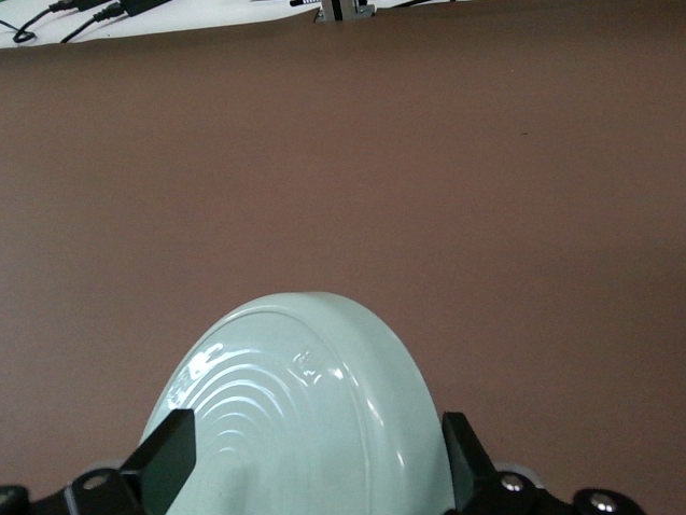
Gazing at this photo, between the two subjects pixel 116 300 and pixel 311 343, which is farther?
pixel 116 300

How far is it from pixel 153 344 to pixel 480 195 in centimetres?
26.1

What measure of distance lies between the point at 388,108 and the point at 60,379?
0.35 meters

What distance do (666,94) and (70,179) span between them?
1.853 feet

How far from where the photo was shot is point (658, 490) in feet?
0.61

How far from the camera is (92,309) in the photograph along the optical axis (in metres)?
0.32

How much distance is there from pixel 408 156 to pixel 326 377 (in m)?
0.26

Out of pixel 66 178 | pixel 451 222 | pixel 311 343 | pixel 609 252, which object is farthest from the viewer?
pixel 66 178

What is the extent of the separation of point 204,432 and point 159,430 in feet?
0.11

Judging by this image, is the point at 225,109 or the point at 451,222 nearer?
the point at 451,222

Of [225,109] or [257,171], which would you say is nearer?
[257,171]

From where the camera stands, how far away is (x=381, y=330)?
0.15 metres

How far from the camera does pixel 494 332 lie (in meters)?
0.25

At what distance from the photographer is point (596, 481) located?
19.4 cm

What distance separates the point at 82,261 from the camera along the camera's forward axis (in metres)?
0.36

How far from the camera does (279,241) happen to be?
1.071 ft

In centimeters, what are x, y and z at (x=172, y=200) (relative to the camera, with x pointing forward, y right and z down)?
(38.3, -15.6, -5.2)

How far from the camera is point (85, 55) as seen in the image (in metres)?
0.64

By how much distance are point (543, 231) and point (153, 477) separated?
0.874 ft

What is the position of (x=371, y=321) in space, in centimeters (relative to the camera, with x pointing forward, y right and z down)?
(14.9, 1.0, 2.3)

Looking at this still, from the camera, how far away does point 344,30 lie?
51.9cm

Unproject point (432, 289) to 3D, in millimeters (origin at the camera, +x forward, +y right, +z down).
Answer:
(274, 59, 21)

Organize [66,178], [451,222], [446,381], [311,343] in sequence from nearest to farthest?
[311,343] < [446,381] < [451,222] < [66,178]
